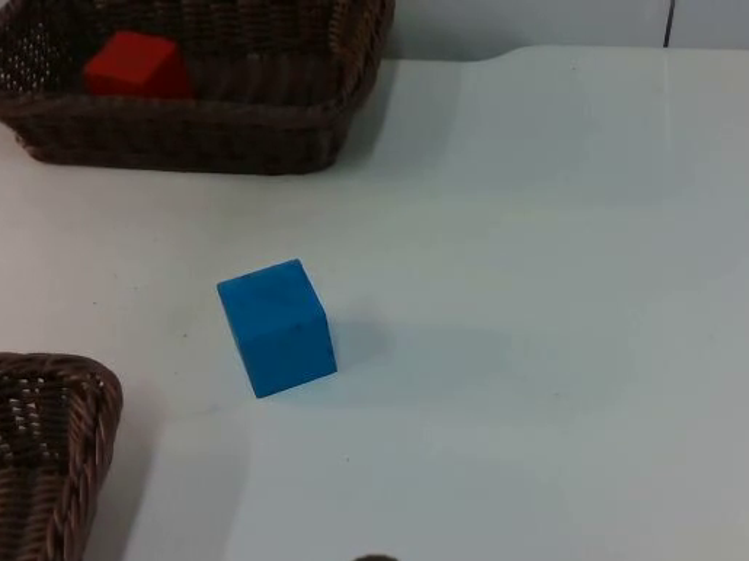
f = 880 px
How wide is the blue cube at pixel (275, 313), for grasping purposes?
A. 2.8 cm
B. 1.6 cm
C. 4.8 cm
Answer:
C
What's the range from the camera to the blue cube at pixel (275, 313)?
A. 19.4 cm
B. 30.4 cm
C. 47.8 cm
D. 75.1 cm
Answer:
C
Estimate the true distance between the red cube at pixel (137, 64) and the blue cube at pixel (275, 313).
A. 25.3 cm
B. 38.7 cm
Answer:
A
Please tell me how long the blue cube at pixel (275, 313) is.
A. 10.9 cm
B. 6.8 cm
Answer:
B
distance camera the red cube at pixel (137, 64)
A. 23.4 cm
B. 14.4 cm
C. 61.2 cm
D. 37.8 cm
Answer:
C
